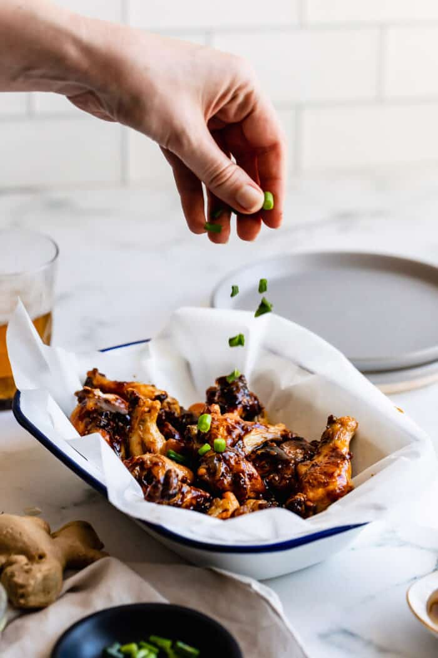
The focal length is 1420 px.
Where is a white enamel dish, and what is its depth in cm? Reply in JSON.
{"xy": [194, 549], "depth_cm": 85.6}
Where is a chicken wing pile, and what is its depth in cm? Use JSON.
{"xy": [204, 467], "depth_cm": 92.2}
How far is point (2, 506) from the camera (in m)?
0.97
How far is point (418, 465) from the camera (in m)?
0.89
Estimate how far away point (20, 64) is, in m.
0.95
